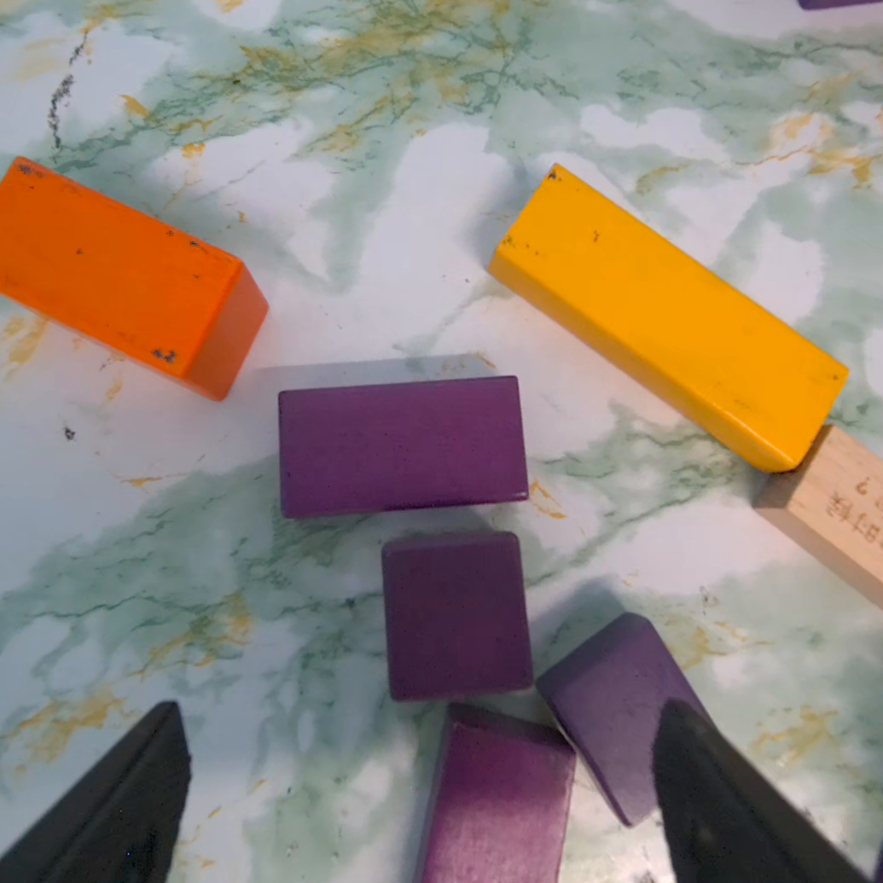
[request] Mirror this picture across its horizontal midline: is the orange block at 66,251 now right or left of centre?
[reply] left
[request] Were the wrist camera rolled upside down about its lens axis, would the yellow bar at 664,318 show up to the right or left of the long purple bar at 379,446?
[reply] left
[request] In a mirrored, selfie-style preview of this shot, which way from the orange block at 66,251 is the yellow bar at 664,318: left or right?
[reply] left
